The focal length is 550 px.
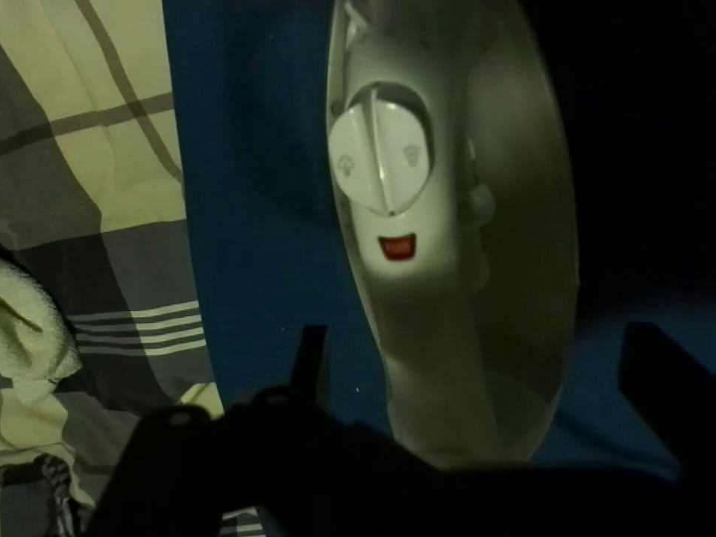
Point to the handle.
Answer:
(436,351)

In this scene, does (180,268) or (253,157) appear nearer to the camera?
(253,157)

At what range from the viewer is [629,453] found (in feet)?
1.04

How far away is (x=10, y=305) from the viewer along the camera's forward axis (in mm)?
416

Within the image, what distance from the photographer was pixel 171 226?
0.36 m

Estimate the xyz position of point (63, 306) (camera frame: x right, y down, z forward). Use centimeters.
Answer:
(-21.8, 2.9, 41.3)

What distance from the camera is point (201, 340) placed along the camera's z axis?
0.39 metres

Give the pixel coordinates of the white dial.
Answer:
[379,152]

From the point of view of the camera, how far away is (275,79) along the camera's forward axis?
0.27 metres

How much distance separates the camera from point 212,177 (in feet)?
1.01

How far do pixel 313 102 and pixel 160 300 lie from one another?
0.19 m

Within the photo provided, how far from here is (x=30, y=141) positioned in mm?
350

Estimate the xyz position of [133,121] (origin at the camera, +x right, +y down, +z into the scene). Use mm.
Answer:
(-131, -86, 325)

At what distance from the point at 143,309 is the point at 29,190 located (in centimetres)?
10.5

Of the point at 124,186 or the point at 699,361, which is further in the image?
the point at 124,186

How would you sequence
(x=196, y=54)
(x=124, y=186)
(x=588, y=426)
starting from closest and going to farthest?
(x=196, y=54) → (x=588, y=426) → (x=124, y=186)

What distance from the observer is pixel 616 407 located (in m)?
0.31

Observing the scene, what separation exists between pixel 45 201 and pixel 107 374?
142 mm

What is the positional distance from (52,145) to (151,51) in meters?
0.10
